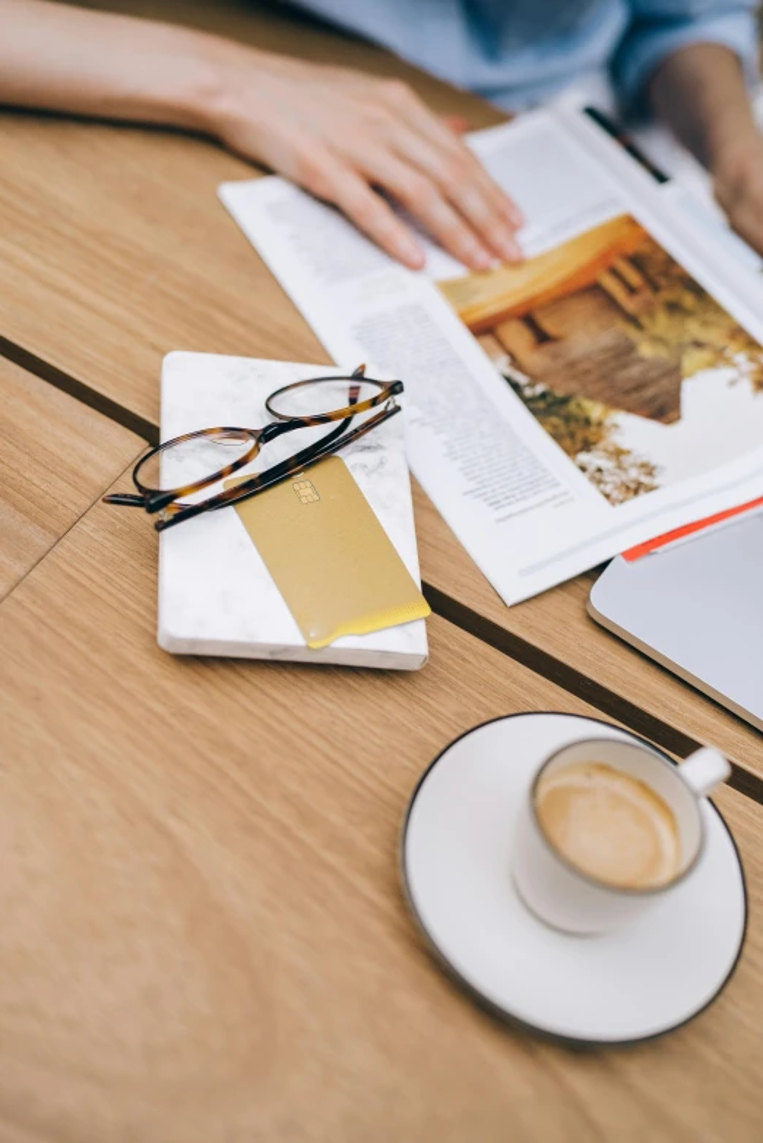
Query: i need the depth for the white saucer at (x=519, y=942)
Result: Depth: 0.426m.
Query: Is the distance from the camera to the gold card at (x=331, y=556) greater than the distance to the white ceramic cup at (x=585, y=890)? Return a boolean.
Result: True
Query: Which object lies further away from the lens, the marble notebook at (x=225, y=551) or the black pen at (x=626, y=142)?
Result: I think the black pen.
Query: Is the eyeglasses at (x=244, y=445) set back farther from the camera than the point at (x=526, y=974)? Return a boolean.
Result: True
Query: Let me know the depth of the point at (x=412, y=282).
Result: 0.650m from the camera.
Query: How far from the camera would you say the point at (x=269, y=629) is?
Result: It's 0.471m away.
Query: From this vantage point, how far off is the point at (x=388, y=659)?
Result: 0.484m.
